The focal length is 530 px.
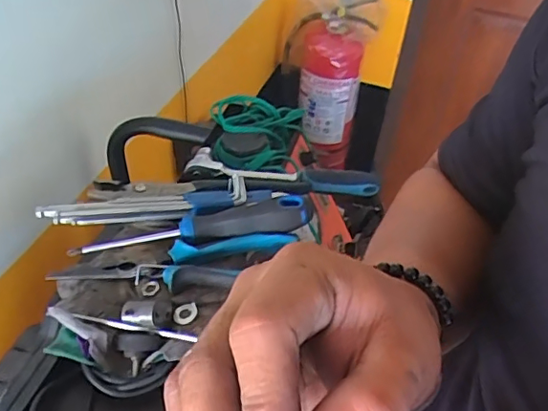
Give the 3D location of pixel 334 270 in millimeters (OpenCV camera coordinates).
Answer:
(22, 24, 197)

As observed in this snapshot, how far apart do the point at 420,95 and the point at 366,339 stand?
1.348 meters

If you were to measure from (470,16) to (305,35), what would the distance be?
1.405 feet

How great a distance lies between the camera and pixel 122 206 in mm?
457

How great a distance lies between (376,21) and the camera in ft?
3.860

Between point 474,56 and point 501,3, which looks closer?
point 501,3

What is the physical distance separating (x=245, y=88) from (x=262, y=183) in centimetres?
81.2

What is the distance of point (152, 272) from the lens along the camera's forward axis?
0.420 meters

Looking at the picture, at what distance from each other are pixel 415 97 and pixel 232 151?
102.3cm

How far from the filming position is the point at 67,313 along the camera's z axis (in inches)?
15.47

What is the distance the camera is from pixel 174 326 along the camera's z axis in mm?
398

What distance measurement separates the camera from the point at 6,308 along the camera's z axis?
0.653 m

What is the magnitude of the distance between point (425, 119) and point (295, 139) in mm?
979

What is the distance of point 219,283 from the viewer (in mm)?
418

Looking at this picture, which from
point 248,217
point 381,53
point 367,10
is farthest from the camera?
point 381,53

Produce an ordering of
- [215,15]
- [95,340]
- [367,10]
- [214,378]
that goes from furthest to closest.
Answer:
1. [367,10]
2. [215,15]
3. [95,340]
4. [214,378]

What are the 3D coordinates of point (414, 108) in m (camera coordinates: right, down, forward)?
(0.384, -0.265, 1.465)

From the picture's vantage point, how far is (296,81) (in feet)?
4.595

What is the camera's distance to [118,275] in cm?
42.0

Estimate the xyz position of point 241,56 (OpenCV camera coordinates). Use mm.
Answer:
(-71, -324, 1164)

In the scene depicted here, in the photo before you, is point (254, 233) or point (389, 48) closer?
point (254, 233)

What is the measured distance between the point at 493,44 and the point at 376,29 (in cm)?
35.5

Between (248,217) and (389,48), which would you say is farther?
(389,48)
